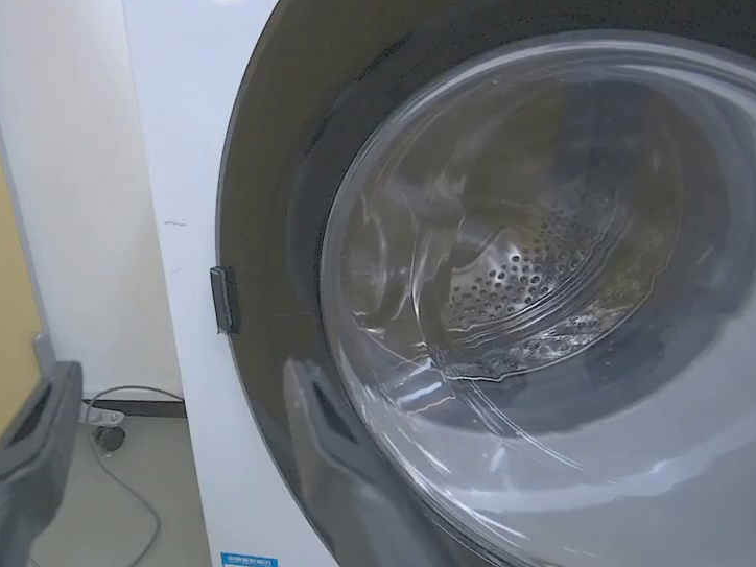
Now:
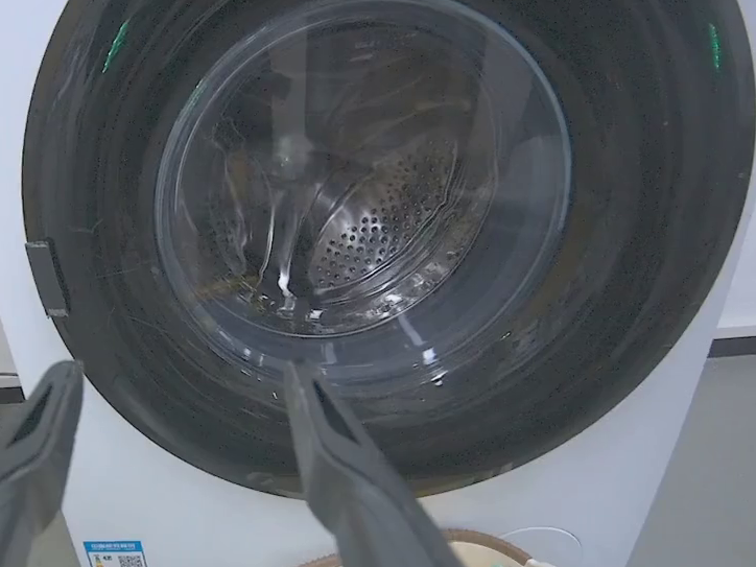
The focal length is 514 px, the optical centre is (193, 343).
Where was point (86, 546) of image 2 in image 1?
[222, 557]
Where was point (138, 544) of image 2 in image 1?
[274, 562]
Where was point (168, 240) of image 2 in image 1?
[334, 271]
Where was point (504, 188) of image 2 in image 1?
[692, 229]
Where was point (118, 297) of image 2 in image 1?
[285, 321]
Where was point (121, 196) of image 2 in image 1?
[297, 230]
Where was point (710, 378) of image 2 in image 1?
out of view
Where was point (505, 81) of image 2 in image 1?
[700, 124]
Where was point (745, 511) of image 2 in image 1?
out of view
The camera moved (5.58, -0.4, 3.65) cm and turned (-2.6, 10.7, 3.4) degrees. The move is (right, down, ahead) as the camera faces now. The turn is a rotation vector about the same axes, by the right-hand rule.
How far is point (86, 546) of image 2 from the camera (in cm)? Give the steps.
Same point in image 1: (222, 557)
Lens distortion: small
Without the rotation = (222, 557) rotated by (2.6, -10.7, -3.4) degrees = (138, 532)
Shift in x = 138 - 86 = 52 px
Pixels from centre = 138 - 193 = -55 px
Depth = (focal length × move right - pixels from centre × move ahead) / shift = (514 × 5.58 - (-55) × 3.65) / 52 = (2868.12 - (-200.75)) / 52 = 3068.87 / 52 = 59.0 cm
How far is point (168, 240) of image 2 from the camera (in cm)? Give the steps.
Same point in image 1: (334, 271)
Lens distortion: small
Without the rotation = (334, 271) rotated by (2.6, -10.7, -3.4) degrees = (230, 244)
Shift in x = 230 - 168 = 62 px
Pixels from centre = 230 - 193 = 37 px
Depth = (focal length × move right - pixels from centre × move ahead) / shift = (514 × 5.58 - 37 × 3.65) / 62 = (2868.12 - 135.05) / 62 = 2733.07 / 62 = 44.1 cm
